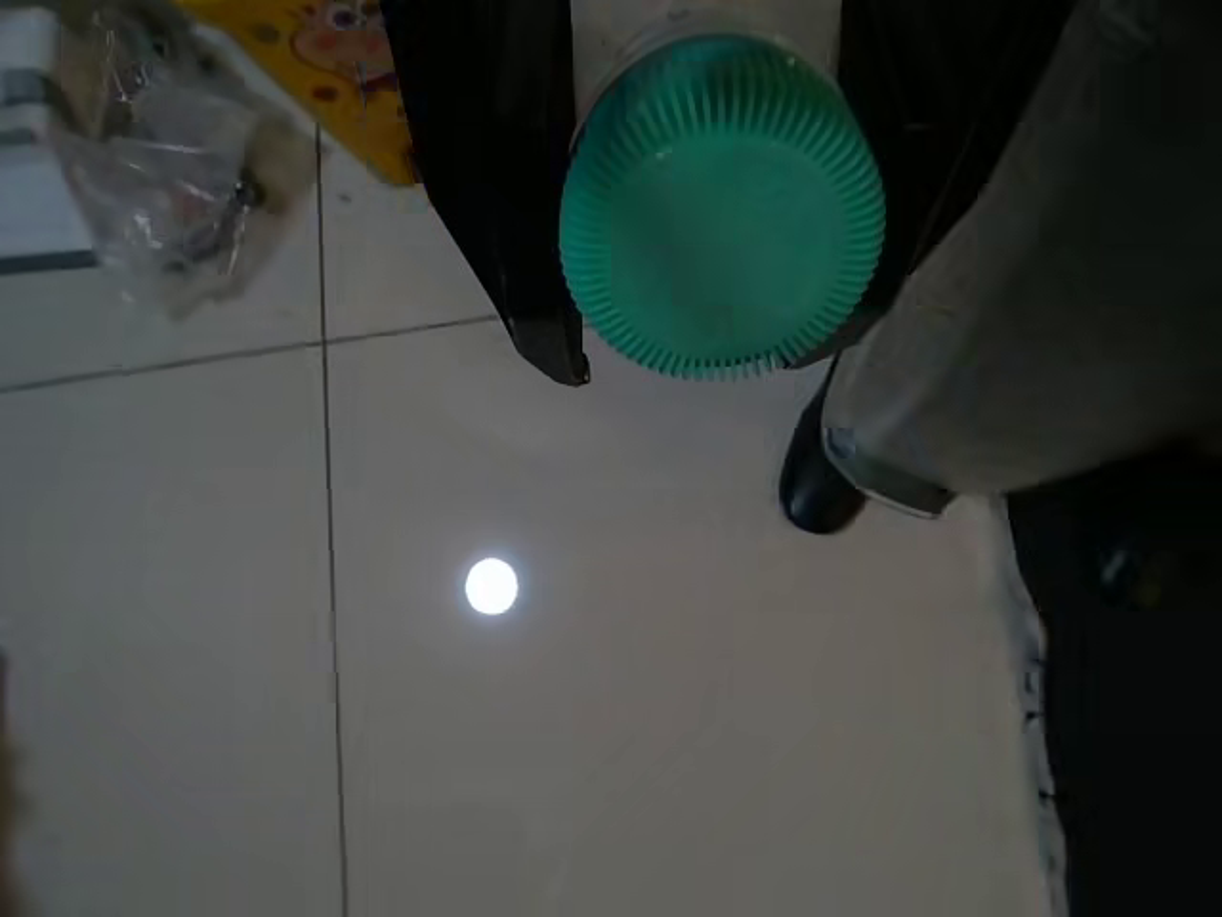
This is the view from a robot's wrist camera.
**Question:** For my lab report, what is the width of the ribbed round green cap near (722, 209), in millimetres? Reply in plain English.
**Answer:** The breadth of the ribbed round green cap near (722, 209) is about 30 mm.

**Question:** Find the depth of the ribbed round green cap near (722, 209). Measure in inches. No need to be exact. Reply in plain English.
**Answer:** In camera coordinates, the ribbed round green cap near (722, 209) has a depth of 3 in.

